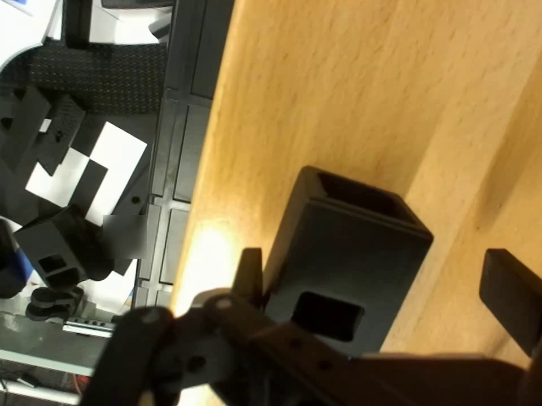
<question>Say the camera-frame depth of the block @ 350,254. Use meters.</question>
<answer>The depth is 0.138 m.</answer>
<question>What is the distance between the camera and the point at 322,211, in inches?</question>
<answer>About 5.3 in from the camera.</answer>
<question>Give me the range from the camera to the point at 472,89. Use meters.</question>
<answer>It's roughly 0.160 m from the lens.</answer>
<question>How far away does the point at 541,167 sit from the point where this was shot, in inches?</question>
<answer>6.6 in, roughly.</answer>
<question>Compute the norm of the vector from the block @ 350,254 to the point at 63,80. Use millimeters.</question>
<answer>About 360 mm, straight-line.</answer>
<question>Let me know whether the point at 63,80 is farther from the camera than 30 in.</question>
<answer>no</answer>
